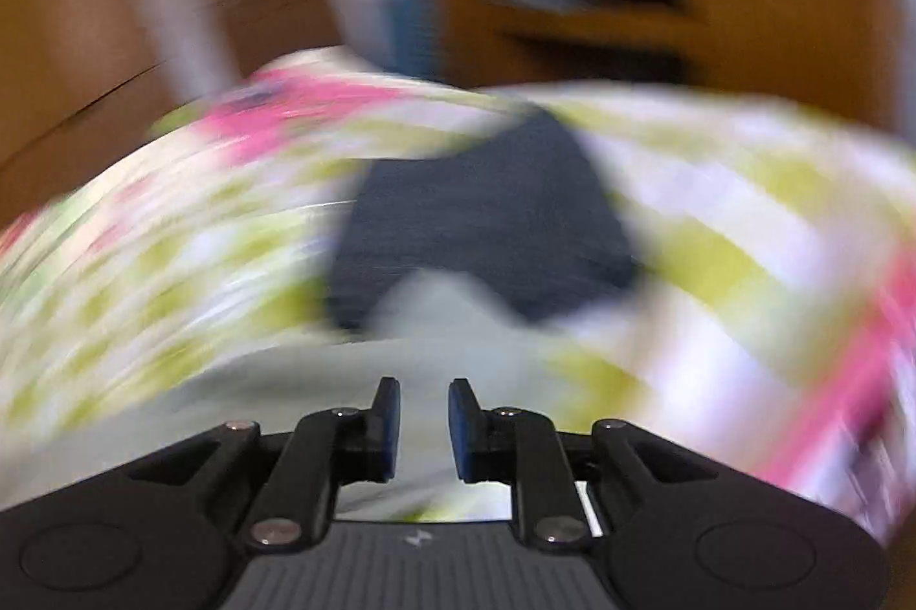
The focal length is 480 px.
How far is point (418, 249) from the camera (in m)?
0.31
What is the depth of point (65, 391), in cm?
36.2
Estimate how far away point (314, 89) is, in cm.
94.1
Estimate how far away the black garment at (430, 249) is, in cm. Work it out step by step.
Real span ≈ 18.5 cm
Endpoints: (327, 285), (603, 191)
Span in the image = √((603 − 327)² + (285 − 191)²) = 292 px
Depth = focal length × real span ÷ span in the image = 480 × 18.5 ÷ 292 = 30.4 cm
